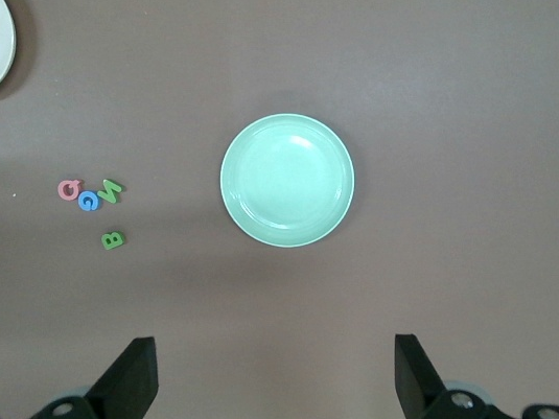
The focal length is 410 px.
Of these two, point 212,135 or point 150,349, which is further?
point 212,135

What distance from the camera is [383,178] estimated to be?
0.61m

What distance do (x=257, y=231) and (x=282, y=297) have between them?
11.7 cm

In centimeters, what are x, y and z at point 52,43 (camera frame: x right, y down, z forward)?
(-34.2, -25.1, 61.7)

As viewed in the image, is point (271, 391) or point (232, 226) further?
point (271, 391)

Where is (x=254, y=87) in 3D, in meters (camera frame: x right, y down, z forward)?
(-0.037, -0.183, 0.603)

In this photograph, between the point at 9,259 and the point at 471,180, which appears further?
the point at 9,259

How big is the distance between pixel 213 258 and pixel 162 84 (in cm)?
28.0

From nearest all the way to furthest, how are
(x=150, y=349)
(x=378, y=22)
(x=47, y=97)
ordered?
(x=150, y=349) < (x=378, y=22) < (x=47, y=97)

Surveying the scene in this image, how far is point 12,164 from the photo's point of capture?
25.77 inches

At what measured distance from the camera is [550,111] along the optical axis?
0.57 m

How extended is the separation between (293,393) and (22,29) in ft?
2.33

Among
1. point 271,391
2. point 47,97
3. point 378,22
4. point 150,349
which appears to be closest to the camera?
point 150,349

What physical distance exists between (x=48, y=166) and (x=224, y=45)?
335 millimetres

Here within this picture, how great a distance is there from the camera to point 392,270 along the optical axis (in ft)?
2.07

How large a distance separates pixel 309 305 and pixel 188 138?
1.063 feet

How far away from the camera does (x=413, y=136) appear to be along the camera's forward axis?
0.59 meters

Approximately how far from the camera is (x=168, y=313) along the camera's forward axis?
674 mm

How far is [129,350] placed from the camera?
0.14 m

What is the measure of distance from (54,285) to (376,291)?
1.716 feet

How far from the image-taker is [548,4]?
54.7 cm

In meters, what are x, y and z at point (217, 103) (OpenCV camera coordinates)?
(-0.092, -0.160, 0.612)

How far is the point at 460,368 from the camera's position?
25.53 inches
